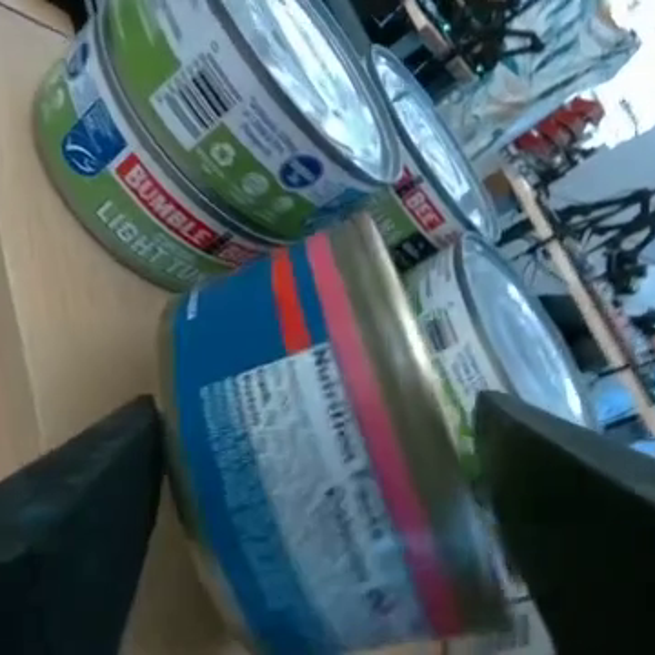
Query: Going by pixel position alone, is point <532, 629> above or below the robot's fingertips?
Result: Point <532, 629> appears below the robot's fingertips in the camera image.
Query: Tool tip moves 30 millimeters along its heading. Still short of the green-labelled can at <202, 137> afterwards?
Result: yes
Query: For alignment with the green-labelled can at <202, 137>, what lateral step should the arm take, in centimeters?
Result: It comes to 2.2 centimeters to the left.
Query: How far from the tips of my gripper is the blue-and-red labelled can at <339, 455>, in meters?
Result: About 0.018 meters from the blue-and-red labelled can at <339, 455>.
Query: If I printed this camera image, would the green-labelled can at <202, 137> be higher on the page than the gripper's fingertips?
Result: Yes.
